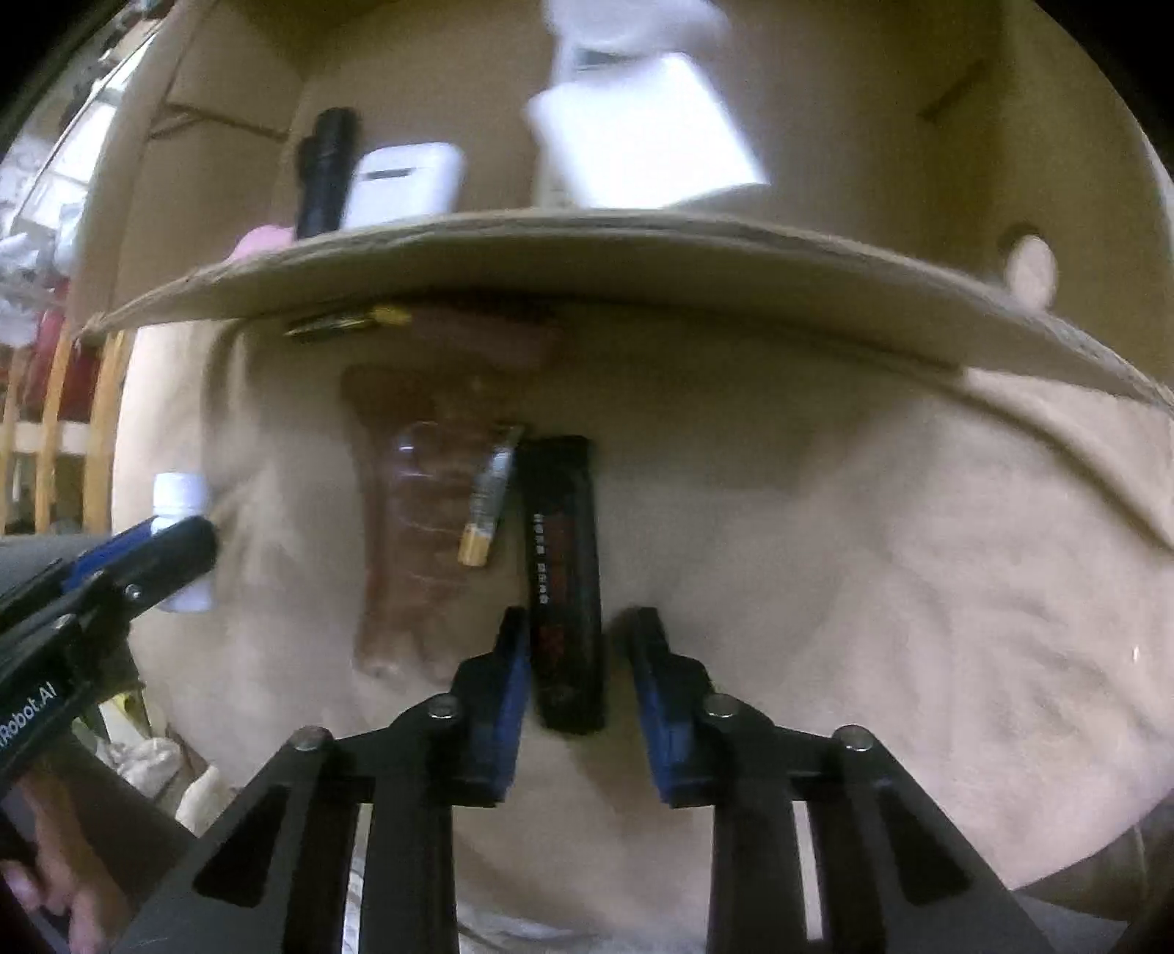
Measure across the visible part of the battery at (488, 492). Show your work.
Real span ≈ 4.1 cm
Endpoints: (468, 567), (506, 426)
Span in the image = sqrt((506 - 468)^2 + (567 - 426)^2) = 146 px
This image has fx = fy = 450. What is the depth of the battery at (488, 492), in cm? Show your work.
Depth = focal length * real span / span in the image = 450 * 4.1 / 146 = 12.6 cm
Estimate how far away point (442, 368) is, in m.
0.126
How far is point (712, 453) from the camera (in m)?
0.112
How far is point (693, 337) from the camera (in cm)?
11.3
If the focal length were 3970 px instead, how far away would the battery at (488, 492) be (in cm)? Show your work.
Depth = focal length * real span / span in the image = 3970 * 4.1 / 146 = 111.5 cm
